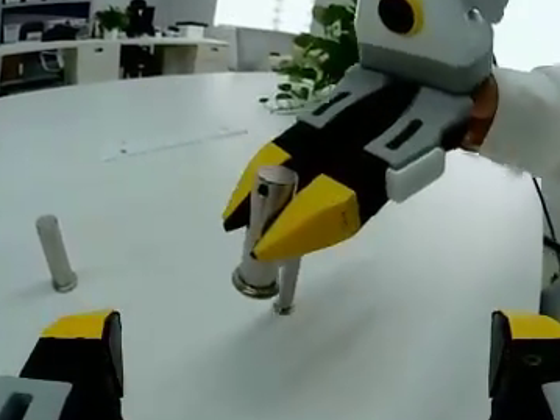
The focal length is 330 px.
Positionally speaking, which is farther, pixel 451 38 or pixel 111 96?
pixel 111 96

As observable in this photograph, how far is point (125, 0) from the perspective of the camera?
433.4 cm

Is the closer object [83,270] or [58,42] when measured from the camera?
[83,270]

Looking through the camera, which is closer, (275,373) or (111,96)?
(275,373)

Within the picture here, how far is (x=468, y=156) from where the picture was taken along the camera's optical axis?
0.735m

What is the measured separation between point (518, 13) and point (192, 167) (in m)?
2.520

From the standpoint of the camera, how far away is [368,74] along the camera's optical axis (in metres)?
0.185

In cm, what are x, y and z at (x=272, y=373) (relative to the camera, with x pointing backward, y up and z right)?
(-21.1, -11.6, -0.7)

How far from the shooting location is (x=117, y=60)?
2.530 m

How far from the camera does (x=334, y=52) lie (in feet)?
2.638

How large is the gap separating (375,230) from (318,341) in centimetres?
18.9

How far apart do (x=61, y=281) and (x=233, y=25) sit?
14.214 ft

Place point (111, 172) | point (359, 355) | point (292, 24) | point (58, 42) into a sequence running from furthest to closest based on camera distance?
point (292, 24) → point (58, 42) → point (111, 172) → point (359, 355)

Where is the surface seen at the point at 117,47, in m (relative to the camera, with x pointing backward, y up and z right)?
(-2.473, 1.429, -1.522)

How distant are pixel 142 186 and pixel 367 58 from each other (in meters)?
0.326

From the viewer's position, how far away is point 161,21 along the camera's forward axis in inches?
196.66

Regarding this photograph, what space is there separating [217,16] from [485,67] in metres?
4.787

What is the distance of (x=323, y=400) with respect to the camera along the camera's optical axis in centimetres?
19.6

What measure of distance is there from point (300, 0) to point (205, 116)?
3.075 meters

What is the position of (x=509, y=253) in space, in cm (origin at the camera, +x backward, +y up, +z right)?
(-36.9, -7.0, 31.2)

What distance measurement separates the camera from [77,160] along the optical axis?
0.432 meters

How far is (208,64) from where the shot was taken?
127.45 inches

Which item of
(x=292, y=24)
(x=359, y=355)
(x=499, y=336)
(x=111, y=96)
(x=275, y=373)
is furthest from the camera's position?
(x=292, y=24)
